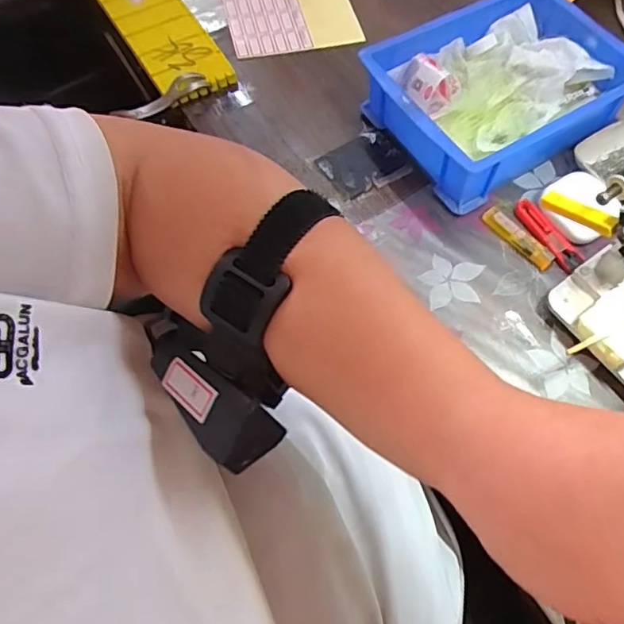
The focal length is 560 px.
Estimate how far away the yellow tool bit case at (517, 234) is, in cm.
52.3
